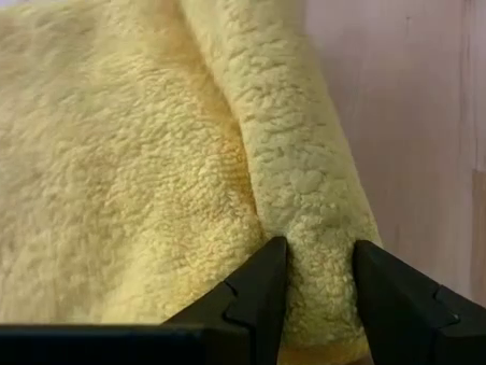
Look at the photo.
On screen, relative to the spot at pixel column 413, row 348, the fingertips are higher.
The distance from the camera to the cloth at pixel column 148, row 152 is 116 mm.
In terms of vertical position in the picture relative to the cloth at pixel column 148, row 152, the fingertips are further down.
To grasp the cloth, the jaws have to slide left.
